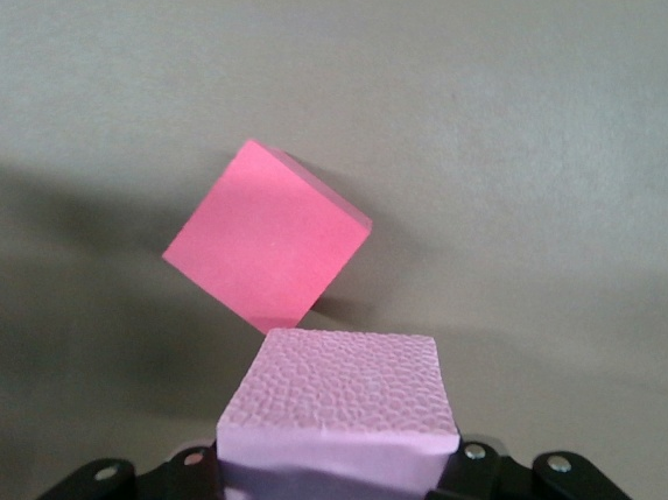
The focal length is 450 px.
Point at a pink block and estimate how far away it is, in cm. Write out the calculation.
Position in the image: (271, 236)
Edges: (208, 193), (327, 285)
Size in the image = √((327 - 208)² + (285 - 193)²) = 150 px
Physical size ≈ 5.8 cm
Distance from the camera = focal length · physical size / size in the image = 450 · 5.8 / 150 = 17.4 cm
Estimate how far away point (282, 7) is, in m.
0.220
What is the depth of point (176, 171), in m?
0.231
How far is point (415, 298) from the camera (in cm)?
24.0
